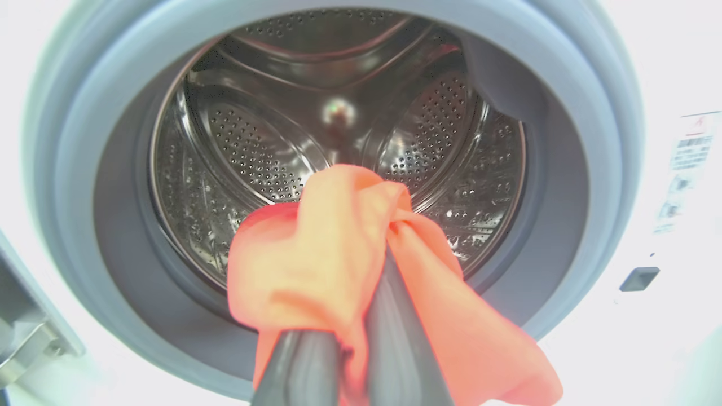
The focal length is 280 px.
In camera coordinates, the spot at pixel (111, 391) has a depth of 22.7 centimeters.
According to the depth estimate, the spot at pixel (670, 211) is 15.8 centimeters from the camera.
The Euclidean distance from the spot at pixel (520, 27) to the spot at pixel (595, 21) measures 3.2 centimeters.
